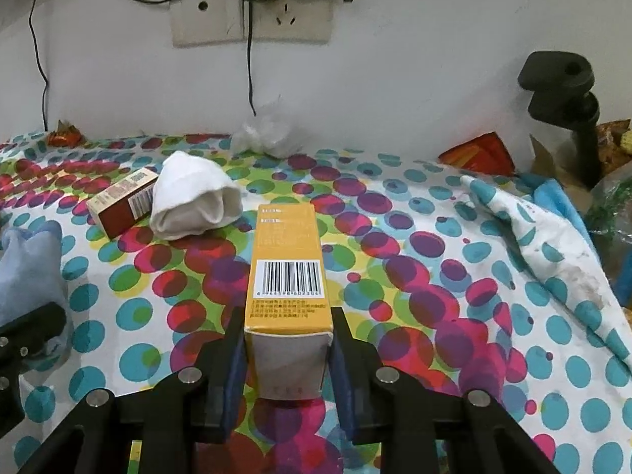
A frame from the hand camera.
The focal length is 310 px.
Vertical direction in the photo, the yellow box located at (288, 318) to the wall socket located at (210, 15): up.
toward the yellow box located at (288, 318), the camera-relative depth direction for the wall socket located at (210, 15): closer
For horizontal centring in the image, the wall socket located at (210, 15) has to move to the right.
